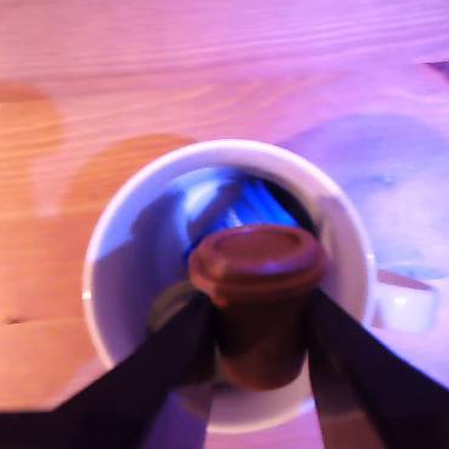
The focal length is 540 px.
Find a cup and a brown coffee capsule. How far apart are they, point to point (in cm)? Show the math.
Cup: pixel (202, 192), depth ≈ 21.4 cm
Brown coffee capsule: pixel (258, 270), depth ≈ 10.8 cm
Difference across the image ≈ 2.3 cm
Depth difference = 21.4 - 10.8 = 10.6 cm
Distance = √(difference across the image² + depth difference²) = √(2.3² + 10.6²) = 10.8 cm
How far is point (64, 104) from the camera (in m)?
0.23
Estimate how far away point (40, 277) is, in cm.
23.3
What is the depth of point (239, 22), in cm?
23.5
